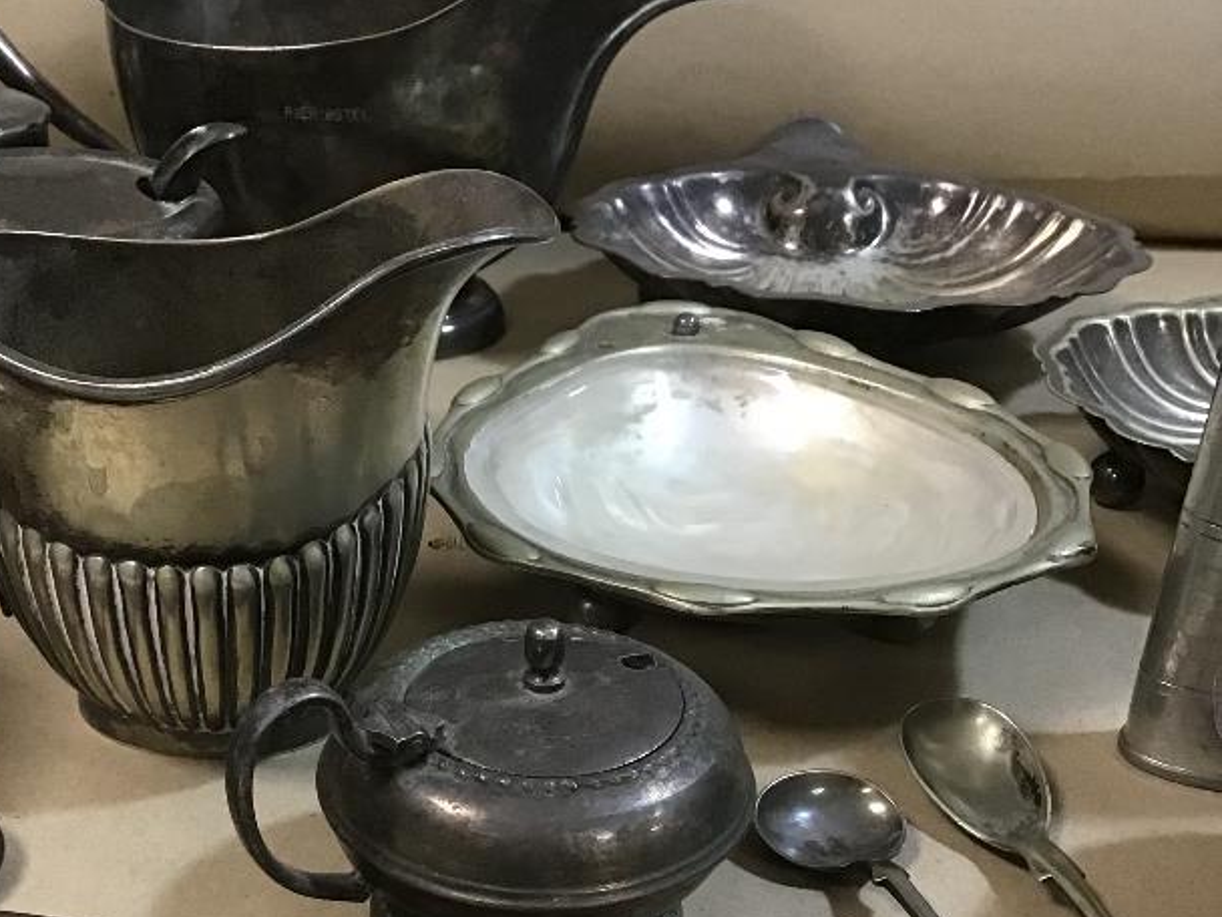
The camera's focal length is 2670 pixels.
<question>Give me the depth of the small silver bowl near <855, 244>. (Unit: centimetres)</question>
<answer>roughly 66.6 centimetres</answer>
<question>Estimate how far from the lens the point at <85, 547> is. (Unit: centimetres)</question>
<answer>roughly 47.1 centimetres</answer>
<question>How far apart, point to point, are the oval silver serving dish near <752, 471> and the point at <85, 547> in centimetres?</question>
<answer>roughly 16.2 centimetres</answer>
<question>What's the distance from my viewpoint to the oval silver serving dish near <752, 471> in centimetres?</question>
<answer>roughly 56.8 centimetres</answer>
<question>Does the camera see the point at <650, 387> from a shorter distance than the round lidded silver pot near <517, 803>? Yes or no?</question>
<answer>no</answer>
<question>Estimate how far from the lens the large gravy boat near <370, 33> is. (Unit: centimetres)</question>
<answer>roughly 64.1 centimetres</answer>
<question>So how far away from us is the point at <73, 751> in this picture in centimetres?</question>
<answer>roughly 50.8 centimetres</answer>
